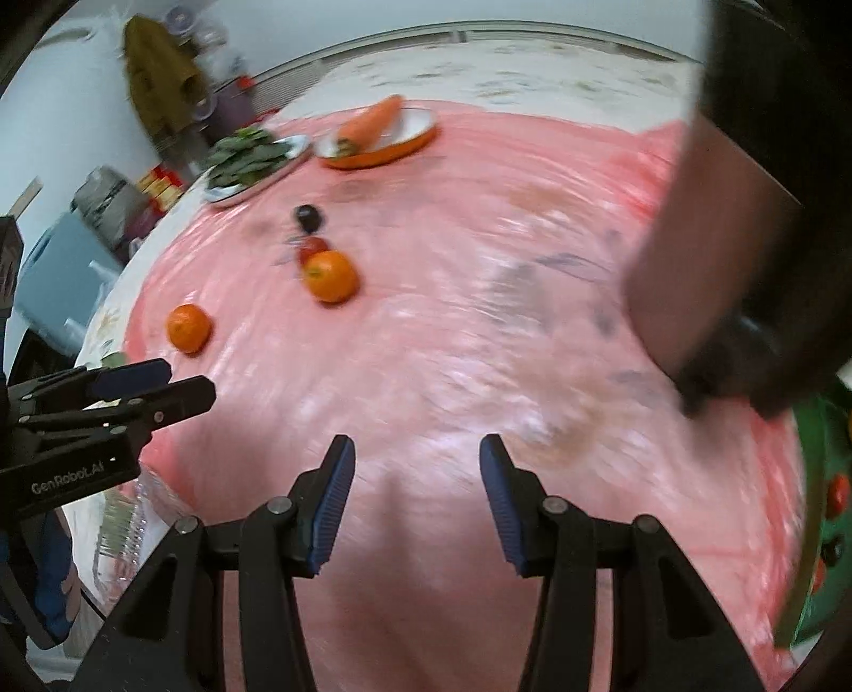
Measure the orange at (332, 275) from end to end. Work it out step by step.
Real size ≈ 3.6 cm
Edges: (309, 291), (351, 263)
Size in pixels = √((351 - 309)² + (291 - 263)²) = 50 px
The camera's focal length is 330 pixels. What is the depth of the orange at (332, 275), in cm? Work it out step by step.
Distance = focal length · real size / size in pixels = 330 · 3.6 / 50 = 23.8 cm
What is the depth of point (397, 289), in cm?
22.8
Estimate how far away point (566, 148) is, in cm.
27.9
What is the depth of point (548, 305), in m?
0.202
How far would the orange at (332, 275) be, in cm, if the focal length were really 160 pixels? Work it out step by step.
Distance = focal length · real size / size in pixels = 160 · 3.6 / 50 = 11.5 cm
